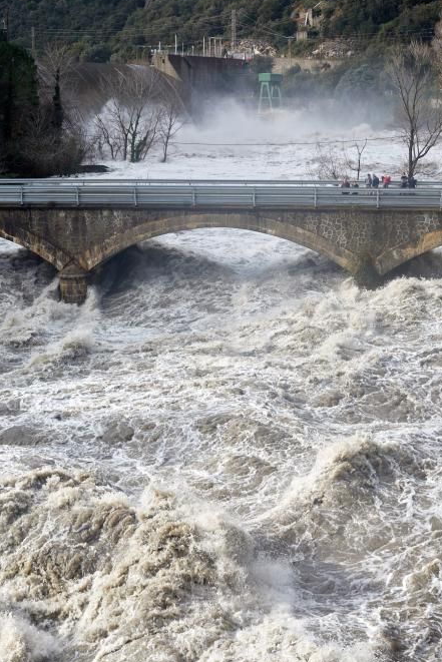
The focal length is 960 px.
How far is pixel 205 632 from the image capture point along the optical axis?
14727 mm

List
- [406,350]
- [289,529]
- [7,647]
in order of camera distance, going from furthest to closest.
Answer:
[406,350], [289,529], [7,647]

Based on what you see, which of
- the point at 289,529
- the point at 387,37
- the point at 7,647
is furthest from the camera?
the point at 387,37

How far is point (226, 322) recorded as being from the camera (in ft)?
102

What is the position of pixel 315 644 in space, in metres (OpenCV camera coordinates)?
(1.40, 4.65, 14.30)

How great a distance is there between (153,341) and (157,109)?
122 feet

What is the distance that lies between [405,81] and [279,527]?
1902 inches

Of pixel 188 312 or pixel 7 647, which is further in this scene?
pixel 188 312

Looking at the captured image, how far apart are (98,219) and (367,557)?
19717mm

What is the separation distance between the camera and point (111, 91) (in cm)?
6454

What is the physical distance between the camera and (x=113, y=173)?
5251 cm

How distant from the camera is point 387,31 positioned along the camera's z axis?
254 ft

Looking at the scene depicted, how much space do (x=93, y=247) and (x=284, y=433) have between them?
573 inches

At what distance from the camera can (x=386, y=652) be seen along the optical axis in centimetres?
1436

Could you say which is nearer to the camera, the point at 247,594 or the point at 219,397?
the point at 247,594

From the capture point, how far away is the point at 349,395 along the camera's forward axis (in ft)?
78.7

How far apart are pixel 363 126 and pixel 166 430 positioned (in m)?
50.1

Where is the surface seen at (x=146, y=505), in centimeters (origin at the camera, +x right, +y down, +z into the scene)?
(-140, 329, 1818)

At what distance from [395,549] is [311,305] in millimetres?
14617

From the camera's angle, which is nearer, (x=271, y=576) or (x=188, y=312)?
(x=271, y=576)

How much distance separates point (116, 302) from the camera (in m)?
34.2

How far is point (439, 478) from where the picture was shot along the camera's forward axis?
64.2 feet

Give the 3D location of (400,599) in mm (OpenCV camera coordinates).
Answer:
(2940, 4402, 15802)
